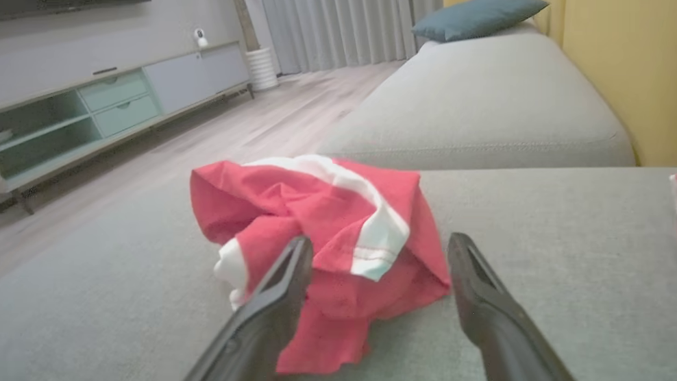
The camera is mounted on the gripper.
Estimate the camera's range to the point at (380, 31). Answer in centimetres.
Depth: 358.4cm.

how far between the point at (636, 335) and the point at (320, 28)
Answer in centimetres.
411.5cm

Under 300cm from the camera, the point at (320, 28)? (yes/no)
No.

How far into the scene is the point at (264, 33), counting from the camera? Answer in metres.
Roughly 3.915m.

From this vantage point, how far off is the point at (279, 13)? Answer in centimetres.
I'd say 391.6cm.

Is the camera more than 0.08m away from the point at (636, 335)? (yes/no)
Yes.

